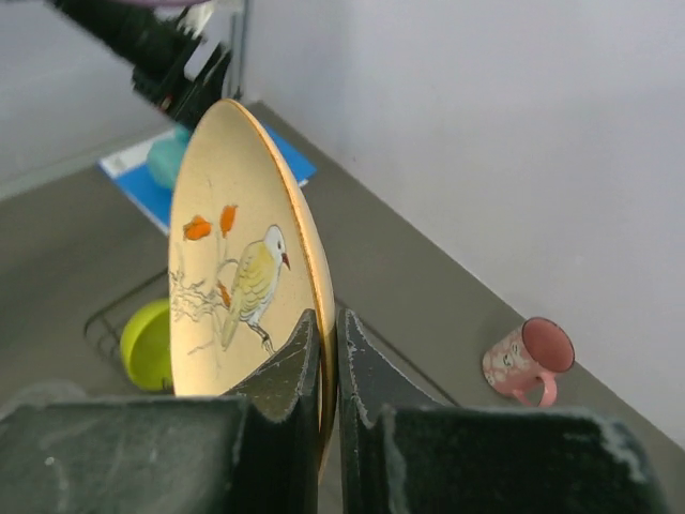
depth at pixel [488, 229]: 73.2 cm.
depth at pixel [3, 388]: 50.5 cm.
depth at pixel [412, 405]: 7.1 cm.
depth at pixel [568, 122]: 56.0 cm.
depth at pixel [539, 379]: 59.3 cm.
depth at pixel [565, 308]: 71.6 cm.
